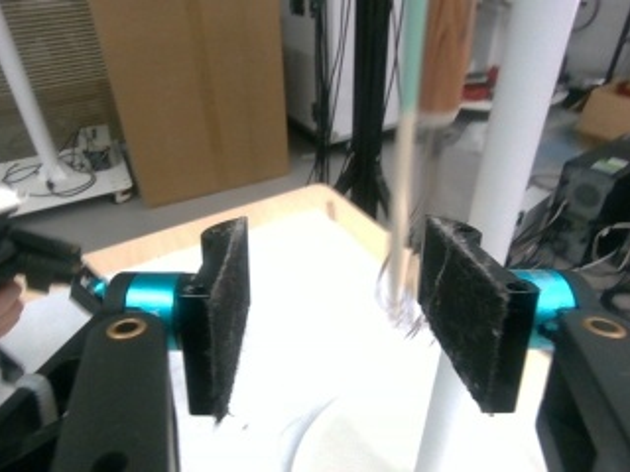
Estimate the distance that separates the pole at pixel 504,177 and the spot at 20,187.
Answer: 2.340 meters
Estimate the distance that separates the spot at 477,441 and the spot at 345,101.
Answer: 1.950 meters
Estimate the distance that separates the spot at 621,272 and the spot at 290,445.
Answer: 1.552 meters
